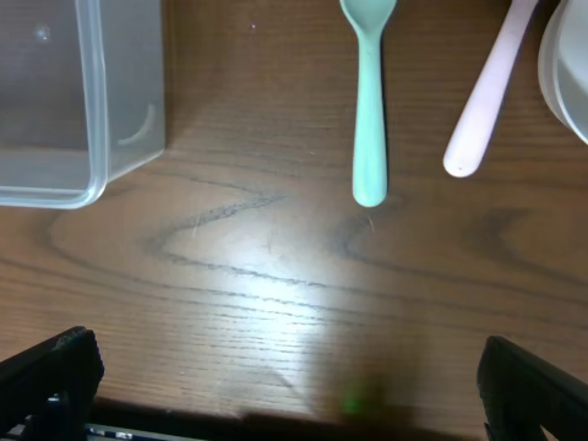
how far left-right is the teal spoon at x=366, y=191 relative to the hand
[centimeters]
Roughly 5 centimeters right.

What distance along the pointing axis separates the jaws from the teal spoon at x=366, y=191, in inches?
Around 7 inches forward.

